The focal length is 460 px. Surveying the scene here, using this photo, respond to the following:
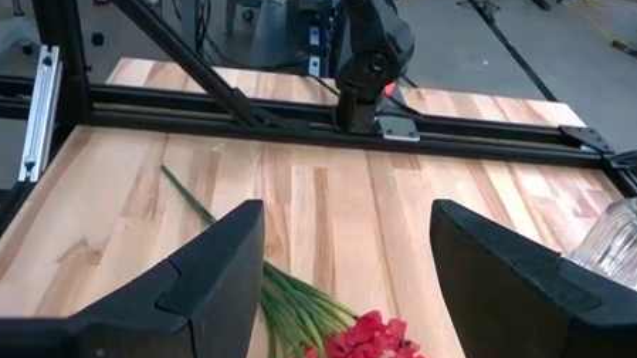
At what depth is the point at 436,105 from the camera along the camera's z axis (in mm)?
729

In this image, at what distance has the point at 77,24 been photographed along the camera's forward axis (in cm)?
50.5

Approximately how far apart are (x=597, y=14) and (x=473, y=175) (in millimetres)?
4230

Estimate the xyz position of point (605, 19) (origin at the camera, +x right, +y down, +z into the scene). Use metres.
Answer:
(2.458, -1.367, 3.830)

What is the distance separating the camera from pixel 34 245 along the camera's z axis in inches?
16.99

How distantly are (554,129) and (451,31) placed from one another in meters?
2.725

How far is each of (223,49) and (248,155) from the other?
75.74 inches

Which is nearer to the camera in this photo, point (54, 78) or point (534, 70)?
point (54, 78)

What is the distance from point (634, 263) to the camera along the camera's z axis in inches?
17.17

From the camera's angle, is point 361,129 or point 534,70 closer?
point 361,129

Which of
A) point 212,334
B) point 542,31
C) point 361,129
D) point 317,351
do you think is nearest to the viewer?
point 212,334

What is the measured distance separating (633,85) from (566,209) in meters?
2.926

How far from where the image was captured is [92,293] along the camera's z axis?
0.403 meters

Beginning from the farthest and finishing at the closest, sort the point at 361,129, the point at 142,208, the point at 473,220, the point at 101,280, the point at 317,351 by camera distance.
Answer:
the point at 361,129
the point at 142,208
the point at 101,280
the point at 317,351
the point at 473,220

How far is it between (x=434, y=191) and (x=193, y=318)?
535 mm

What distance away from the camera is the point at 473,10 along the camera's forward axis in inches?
142.10

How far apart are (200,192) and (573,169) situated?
509mm

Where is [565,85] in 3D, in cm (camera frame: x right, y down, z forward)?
(150.0, -56.6, 275.4)

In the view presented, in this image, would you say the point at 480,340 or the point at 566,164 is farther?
the point at 566,164

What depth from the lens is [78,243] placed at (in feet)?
1.444

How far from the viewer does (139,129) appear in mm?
583

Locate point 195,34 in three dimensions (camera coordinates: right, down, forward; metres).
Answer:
(-0.435, -0.508, 1.583)

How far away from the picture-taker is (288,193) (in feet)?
1.752
